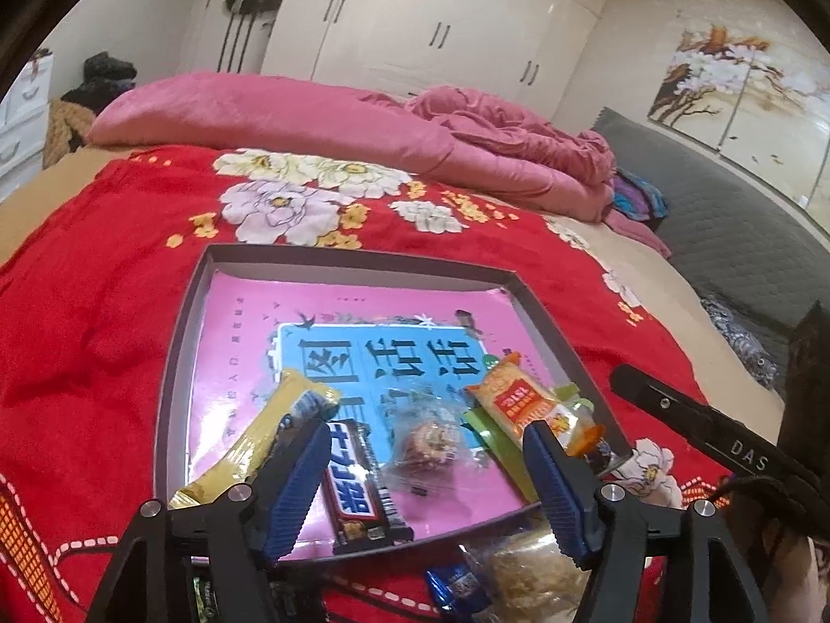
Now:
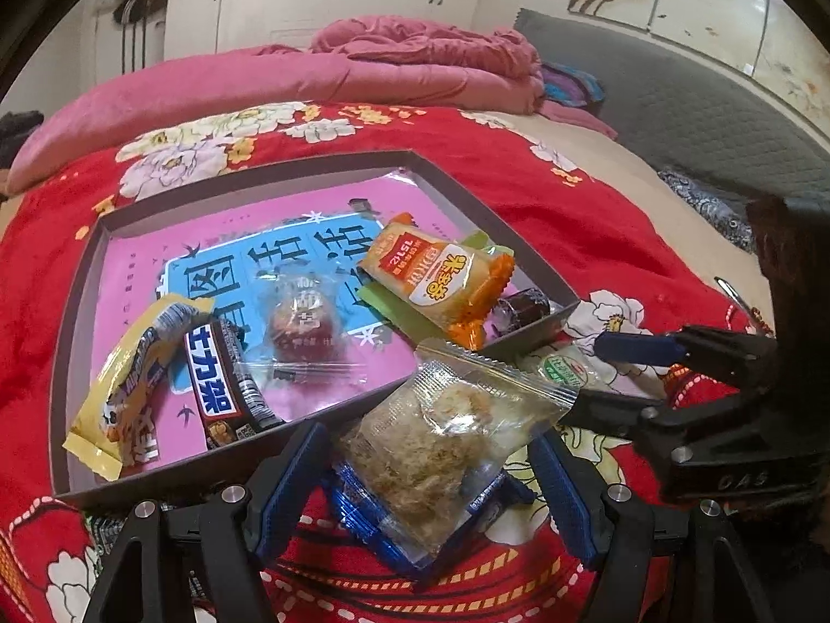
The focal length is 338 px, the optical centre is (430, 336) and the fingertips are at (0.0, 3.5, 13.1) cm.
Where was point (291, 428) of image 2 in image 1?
[432, 541]
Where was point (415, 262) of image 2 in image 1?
[527, 410]
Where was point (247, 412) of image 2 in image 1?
[383, 518]
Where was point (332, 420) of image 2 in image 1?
[460, 537]
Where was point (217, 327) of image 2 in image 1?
[353, 429]
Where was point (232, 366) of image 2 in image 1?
[371, 474]
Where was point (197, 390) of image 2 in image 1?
[331, 487]
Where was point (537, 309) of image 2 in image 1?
[602, 459]
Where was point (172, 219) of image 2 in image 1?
[283, 275]
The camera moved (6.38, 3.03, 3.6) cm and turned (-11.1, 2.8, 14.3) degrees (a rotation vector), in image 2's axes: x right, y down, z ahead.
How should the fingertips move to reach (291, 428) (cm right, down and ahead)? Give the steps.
In image 1: (432, 541)
Lens distortion: too large to triangulate
Depth ≈ 11.2 cm
Right of the camera ≈ -5.0 cm
Down from the camera ≈ 3.3 cm
From the fingertips = (right, down, depth) - fingertips = (-5.0, 3.3, 11.2) - (0.0, 3.5, 13.1) = (-5.0, -0.2, -1.9) cm
Would closing now pinch that exact spot? no
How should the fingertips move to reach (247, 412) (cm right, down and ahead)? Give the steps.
In image 1: (383, 518)
Lens distortion: too large to triangulate
Depth ≈ 12.1 cm
Right of the camera ≈ -7.5 cm
Down from the camera ≈ 3.1 cm
From the fingertips = (right, down, depth) - fingertips = (-7.5, 3.1, 12.1) - (0.0, 3.5, 13.1) = (-7.5, -0.4, -1.0) cm
Would closing now pinch that exact spot? no
